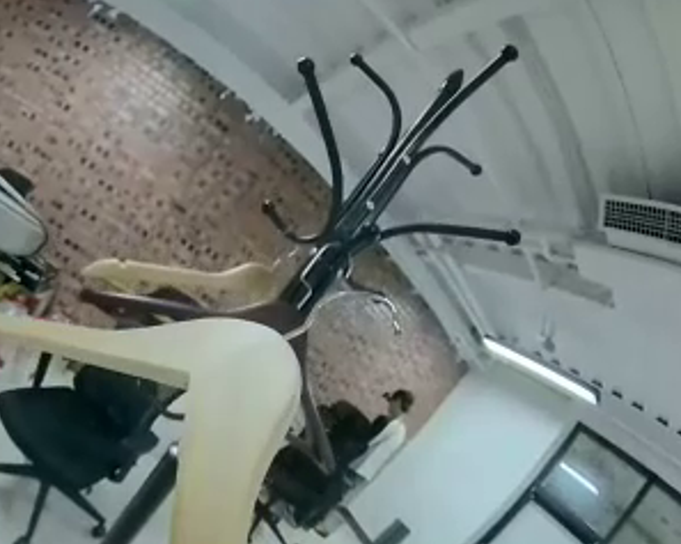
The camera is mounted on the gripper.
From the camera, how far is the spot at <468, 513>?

Roughly 480.9 cm

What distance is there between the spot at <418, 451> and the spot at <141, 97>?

Roughly 645.8 cm

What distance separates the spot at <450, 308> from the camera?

Roughly 579.5 cm

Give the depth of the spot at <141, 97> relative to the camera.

Roughly 308.7 cm

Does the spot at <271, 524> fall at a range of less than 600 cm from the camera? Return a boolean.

True

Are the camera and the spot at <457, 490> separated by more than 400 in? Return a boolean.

False

